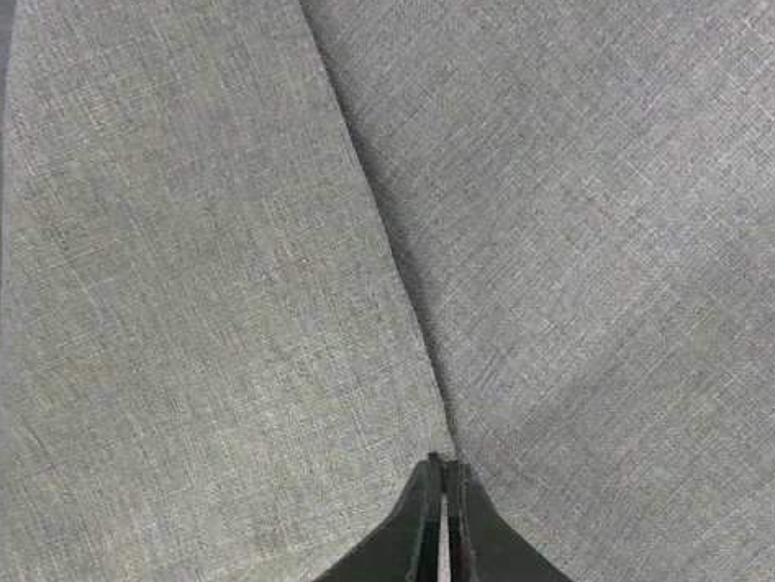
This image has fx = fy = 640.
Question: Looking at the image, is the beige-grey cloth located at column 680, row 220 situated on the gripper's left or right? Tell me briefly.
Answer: Right, I think.

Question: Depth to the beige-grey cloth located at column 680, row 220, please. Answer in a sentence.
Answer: The camera is 0.166 m from the beige-grey cloth located at column 680, row 220.

